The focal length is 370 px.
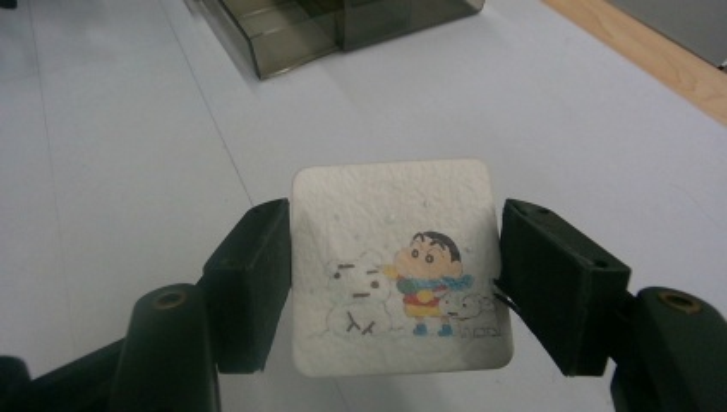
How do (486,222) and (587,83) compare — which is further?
(587,83)

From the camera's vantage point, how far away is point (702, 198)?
213 mm

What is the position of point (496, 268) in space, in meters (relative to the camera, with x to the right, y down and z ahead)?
(0.031, 0.014, 0.085)

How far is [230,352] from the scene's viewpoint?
6.9 centimetres

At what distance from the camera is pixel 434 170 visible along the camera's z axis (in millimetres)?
91

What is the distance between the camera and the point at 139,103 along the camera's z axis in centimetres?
23.9

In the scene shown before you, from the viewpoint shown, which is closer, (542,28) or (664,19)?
(542,28)

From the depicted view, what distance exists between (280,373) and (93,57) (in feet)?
0.844

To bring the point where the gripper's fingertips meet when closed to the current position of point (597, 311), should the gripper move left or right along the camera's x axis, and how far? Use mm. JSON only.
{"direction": "right", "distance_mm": 32}

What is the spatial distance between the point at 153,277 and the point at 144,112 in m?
0.116

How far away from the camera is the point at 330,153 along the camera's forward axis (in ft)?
0.724

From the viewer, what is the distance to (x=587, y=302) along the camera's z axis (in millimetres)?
65

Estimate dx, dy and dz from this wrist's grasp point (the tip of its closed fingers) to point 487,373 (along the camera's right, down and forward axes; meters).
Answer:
(0.044, 0.065, 0.046)

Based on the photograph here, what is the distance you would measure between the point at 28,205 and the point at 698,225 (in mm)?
361

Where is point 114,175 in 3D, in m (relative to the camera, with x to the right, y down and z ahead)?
(-0.139, -0.017, 0.207)

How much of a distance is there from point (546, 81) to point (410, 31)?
10.6cm

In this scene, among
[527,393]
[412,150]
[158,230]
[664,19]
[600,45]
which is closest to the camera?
[527,393]

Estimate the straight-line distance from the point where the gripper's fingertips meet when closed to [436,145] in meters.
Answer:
0.128

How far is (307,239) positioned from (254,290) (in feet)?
0.075

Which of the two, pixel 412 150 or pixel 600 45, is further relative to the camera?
pixel 600 45

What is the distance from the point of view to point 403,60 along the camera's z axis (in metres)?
0.271

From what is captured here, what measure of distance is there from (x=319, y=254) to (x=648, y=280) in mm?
182

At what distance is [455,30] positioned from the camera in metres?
0.295

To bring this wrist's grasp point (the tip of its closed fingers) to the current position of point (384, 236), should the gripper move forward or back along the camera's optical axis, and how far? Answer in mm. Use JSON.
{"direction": "back", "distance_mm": 25}

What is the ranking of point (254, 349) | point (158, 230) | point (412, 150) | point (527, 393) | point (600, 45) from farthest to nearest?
point (600, 45) > point (412, 150) > point (158, 230) > point (527, 393) > point (254, 349)

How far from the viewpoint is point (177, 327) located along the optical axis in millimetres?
59

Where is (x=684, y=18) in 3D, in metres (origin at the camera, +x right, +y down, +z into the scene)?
(1.031, -0.600, 1.189)
